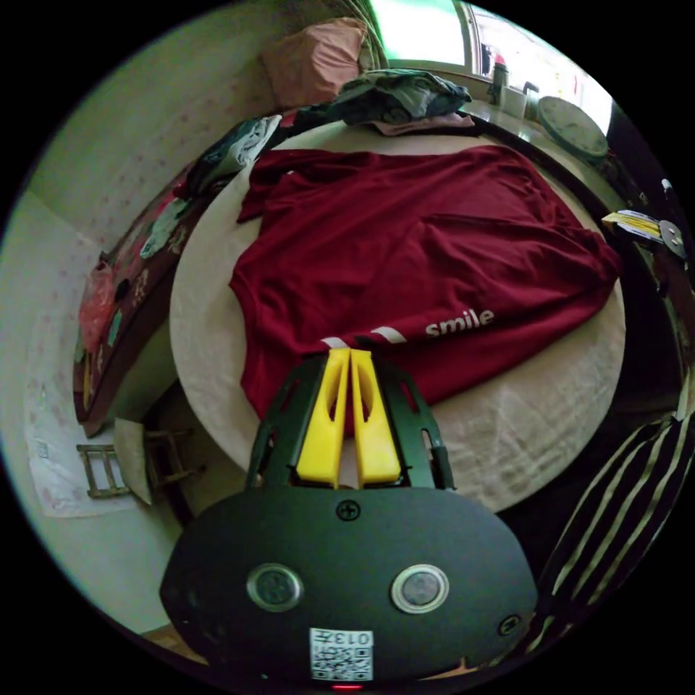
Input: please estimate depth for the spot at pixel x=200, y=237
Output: In this image, the depth of the spot at pixel x=200, y=237 is roughly 34.1 cm.
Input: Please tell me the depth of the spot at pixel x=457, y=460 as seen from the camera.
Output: The spot at pixel x=457, y=460 is at a depth of 16.5 cm.
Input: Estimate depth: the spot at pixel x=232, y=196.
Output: The camera's distance to the spot at pixel x=232, y=196 comes out to 35.9 cm.
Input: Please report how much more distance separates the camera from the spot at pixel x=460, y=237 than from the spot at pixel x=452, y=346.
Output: Seen from the camera, the spot at pixel x=460, y=237 lies further off than the spot at pixel x=452, y=346 by about 2.9 cm.
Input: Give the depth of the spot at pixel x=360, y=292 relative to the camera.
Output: The distance from the camera to the spot at pixel x=360, y=292 is 22.1 cm.
